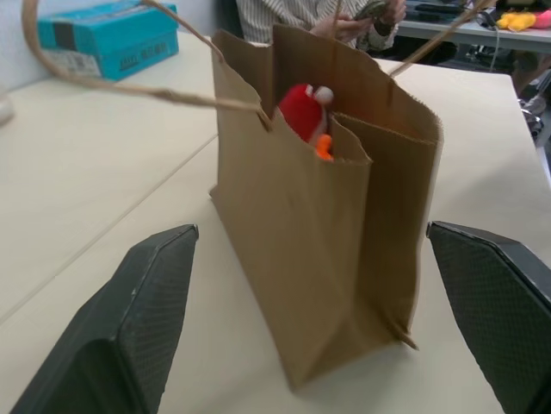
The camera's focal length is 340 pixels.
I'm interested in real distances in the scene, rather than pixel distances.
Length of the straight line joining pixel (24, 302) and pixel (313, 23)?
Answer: About 39.0 inches apart.
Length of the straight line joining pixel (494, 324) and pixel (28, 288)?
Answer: About 12.9 inches apart.
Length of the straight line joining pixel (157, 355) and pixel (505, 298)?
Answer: About 2.8 inches apart.
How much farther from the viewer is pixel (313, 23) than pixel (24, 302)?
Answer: It's 27.9 inches deeper.
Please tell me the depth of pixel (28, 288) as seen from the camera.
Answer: It's about 11.0 inches away.
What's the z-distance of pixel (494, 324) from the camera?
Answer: Somewhere near 2.9 inches.
